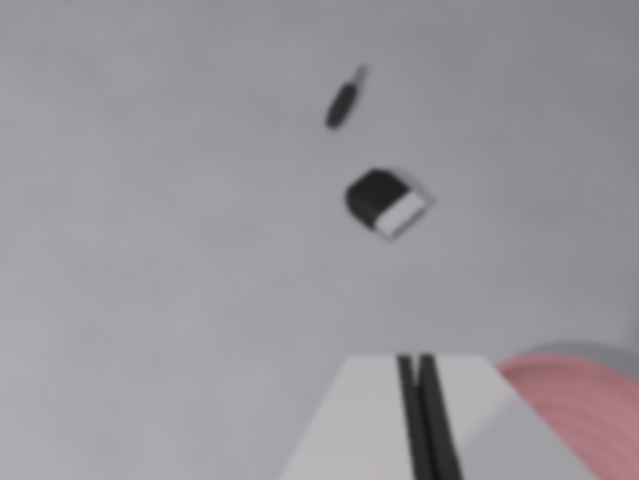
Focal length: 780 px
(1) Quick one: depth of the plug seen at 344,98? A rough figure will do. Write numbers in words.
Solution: three hundred fifty-seven millimetres
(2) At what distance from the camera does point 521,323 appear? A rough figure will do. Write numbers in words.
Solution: three hundred twelve millimetres
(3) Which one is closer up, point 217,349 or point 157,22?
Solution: point 217,349
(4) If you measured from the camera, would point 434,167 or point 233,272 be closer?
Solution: point 233,272
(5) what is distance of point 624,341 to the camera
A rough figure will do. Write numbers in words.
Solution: three hundred fifteen millimetres
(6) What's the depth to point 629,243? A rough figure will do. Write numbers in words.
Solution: three hundred forty-five millimetres
